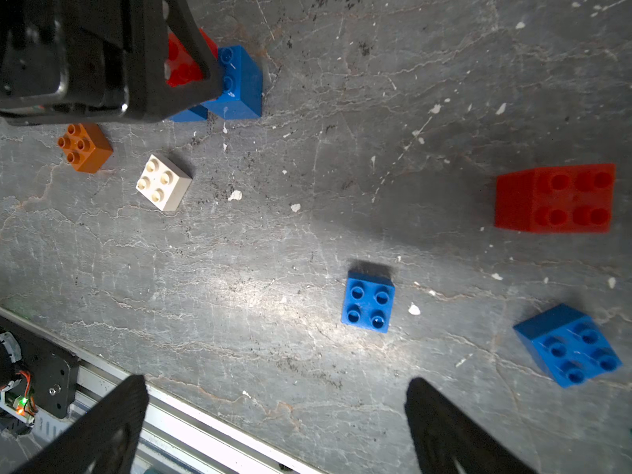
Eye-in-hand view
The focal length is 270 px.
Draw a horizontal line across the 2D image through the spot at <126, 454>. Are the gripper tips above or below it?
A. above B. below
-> A. above
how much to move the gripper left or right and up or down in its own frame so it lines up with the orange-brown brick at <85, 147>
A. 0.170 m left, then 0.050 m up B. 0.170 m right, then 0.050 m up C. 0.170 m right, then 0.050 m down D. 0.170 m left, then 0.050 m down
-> A. 0.170 m left, then 0.050 m up
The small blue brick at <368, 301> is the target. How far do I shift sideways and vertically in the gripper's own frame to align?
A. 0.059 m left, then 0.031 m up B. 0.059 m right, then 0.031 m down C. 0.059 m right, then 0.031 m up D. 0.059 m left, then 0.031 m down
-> B. 0.059 m right, then 0.031 m down
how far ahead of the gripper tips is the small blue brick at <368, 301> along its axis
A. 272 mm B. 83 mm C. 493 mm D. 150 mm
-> B. 83 mm
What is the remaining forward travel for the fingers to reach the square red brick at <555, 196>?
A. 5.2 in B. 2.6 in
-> B. 2.6 in
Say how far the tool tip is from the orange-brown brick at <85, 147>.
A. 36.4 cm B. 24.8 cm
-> B. 24.8 cm
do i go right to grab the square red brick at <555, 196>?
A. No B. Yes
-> B. Yes
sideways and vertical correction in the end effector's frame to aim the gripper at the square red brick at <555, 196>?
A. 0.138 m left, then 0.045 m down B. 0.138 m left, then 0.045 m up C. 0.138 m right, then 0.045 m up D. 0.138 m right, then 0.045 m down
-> C. 0.138 m right, then 0.045 m up
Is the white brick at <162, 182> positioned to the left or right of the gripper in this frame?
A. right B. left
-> B. left
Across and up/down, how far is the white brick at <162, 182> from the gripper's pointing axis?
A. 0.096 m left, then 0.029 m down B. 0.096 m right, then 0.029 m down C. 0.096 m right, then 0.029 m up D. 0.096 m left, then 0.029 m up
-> D. 0.096 m left, then 0.029 m up
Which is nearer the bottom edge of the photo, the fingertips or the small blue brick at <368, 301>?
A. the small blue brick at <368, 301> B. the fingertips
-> B. the fingertips
